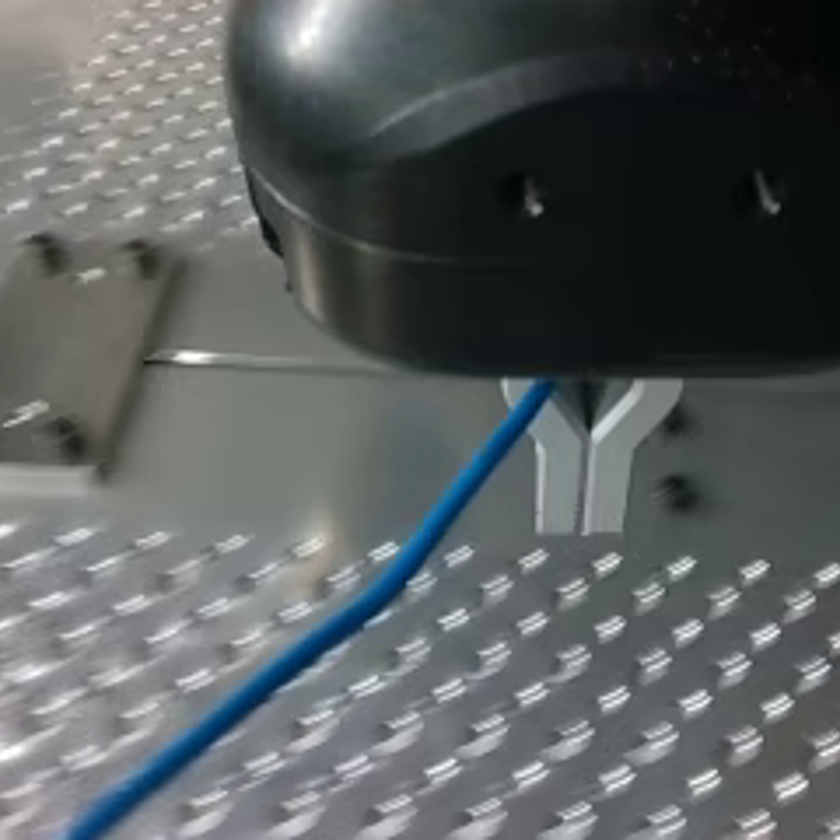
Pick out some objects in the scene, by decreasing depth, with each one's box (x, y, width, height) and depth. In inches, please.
- black bolt: [122, 238, 39, 42], 13.7 in
- black bolt: [24, 231, 42, 42], 13.7 in
- black bolt: [654, 476, 46, 35], 11.7 in
- black bolt: [42, 416, 46, 46], 11.6 in

